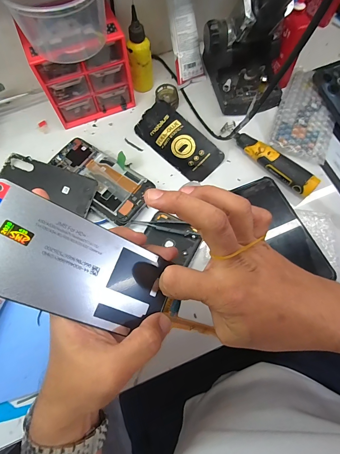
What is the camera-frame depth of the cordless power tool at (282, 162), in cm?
39.5
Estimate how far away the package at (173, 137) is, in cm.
41.8
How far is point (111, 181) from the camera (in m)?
0.38
